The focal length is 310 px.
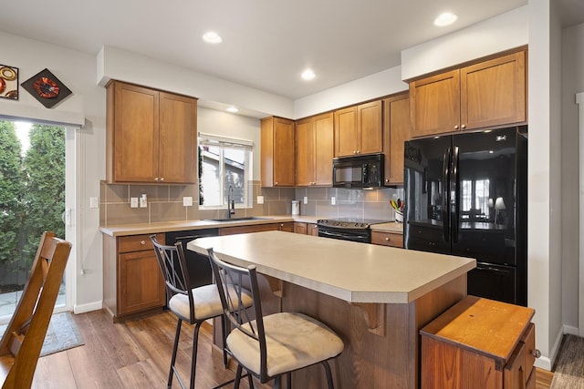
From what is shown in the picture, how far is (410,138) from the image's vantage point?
315 cm

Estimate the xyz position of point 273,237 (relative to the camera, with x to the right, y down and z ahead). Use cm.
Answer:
(-14, 32, 227)

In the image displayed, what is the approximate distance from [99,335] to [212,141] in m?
2.61

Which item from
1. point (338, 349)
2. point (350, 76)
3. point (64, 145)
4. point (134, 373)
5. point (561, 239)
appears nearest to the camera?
point (338, 349)

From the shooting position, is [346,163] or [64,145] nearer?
[64,145]

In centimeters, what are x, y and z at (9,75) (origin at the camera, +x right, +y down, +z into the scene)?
(-255, -108, 279)

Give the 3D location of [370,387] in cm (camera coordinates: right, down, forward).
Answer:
(35, 85, 136)

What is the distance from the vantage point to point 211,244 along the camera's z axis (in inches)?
77.6

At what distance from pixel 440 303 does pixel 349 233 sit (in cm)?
212

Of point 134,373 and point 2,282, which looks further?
point 2,282

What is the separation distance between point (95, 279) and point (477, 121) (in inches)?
158

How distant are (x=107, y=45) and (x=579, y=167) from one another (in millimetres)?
4489

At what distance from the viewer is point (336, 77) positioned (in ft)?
12.8

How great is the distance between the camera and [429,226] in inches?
107

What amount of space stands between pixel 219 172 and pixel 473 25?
3332 mm

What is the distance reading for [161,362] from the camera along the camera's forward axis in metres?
2.25

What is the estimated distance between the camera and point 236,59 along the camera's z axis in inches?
131

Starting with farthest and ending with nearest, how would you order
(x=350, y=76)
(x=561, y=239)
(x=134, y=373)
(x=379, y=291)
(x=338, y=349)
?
(x=350, y=76), (x=561, y=239), (x=134, y=373), (x=338, y=349), (x=379, y=291)

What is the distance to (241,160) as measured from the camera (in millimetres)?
4699

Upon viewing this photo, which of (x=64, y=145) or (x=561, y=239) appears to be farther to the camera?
(x=64, y=145)

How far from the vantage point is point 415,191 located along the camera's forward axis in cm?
285

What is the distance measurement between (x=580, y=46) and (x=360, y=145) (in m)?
2.15

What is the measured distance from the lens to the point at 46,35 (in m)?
2.83
